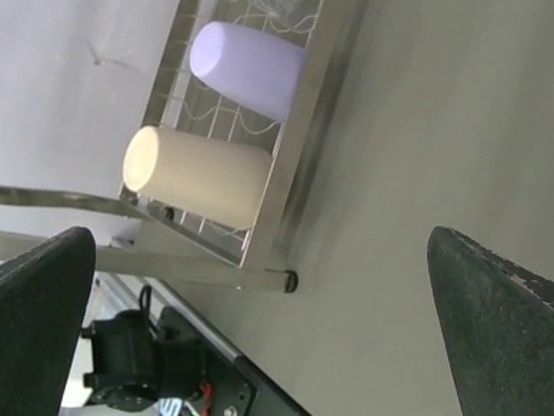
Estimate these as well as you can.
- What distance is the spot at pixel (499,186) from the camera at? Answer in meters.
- Around 0.439 m.
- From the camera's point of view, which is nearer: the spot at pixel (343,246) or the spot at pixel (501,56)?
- The spot at pixel (501,56).
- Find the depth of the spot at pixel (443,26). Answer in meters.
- Around 0.499 m.
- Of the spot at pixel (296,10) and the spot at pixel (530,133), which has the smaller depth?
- The spot at pixel (530,133).
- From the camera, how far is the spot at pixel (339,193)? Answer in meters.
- Around 0.559 m.
